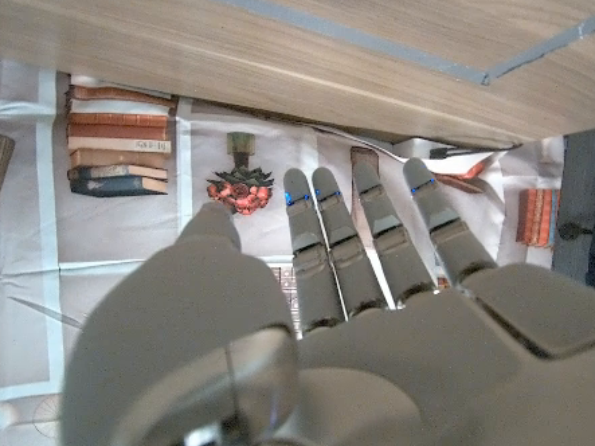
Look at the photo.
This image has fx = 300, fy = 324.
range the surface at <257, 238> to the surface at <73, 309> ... 26.7 cm.
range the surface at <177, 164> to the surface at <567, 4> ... 44.6 cm.
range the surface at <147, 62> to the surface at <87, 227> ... 22.3 cm.
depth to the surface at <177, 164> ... 45.8 cm.
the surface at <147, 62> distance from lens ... 37.4 cm.
